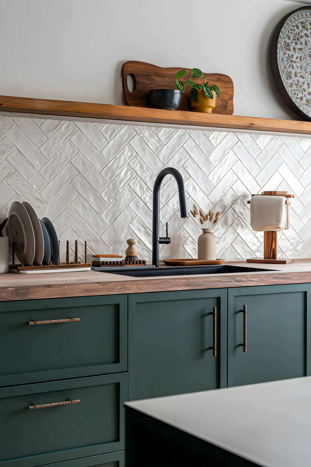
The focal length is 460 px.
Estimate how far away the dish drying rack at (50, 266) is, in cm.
202.0
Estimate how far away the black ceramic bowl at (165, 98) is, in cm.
235.0
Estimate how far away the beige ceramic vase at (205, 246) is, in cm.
246.1
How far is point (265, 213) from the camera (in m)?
2.559
